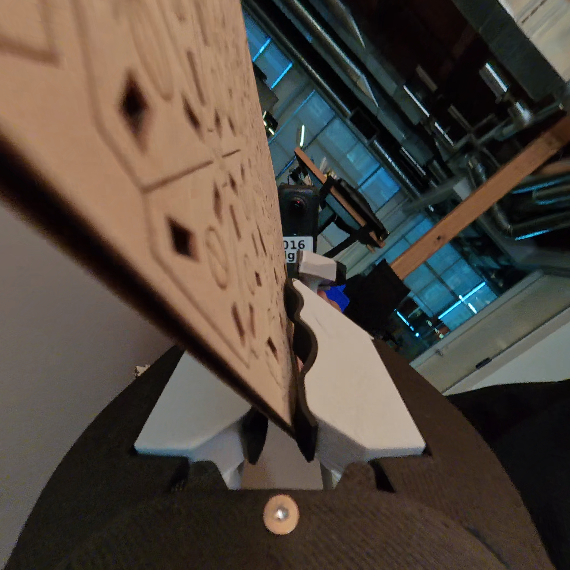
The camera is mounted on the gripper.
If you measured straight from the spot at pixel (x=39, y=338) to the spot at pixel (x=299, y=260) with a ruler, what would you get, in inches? Close to 5.9 in.
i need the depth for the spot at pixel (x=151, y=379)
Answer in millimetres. I'd estimate 78 mm.
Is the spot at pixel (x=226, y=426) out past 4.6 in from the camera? no
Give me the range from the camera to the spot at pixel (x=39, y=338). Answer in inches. Somewhere near 6.4 in.
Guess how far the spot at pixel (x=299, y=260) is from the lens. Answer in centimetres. Estimated at 17.4 cm.
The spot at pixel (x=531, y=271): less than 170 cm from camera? no
